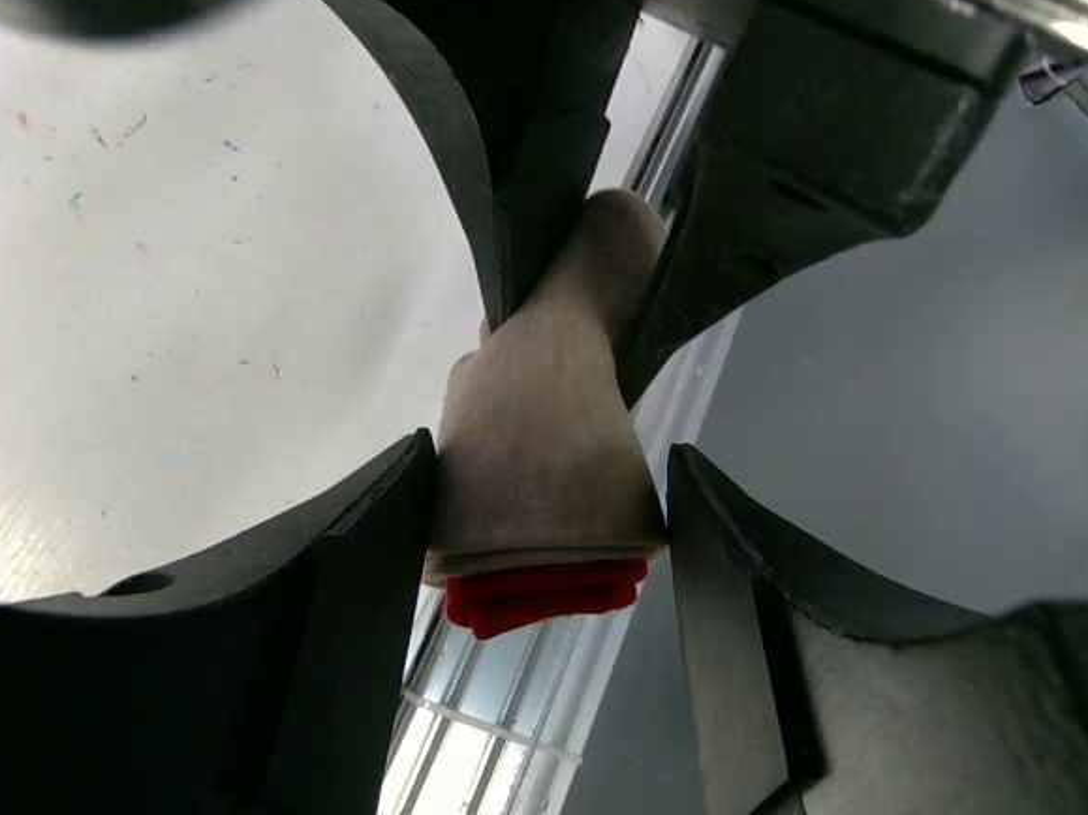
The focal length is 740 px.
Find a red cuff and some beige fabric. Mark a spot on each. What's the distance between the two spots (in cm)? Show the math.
Red cuff: pixel (493, 603), depth ≈ 13.3 cm
Beige fabric: pixel (542, 472), depth ≈ 13.1 cm
Gap across the image ≈ 2.6 cm
Depth gap = 13.3 − 13.1 = 0.2 cm
Distance = √(gap across the image² + depth gap²) = √(2.6² + 0.2²) = 2.6 cm
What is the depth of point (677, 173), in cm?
45.5
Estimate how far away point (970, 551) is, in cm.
51.4
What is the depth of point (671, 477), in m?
0.144
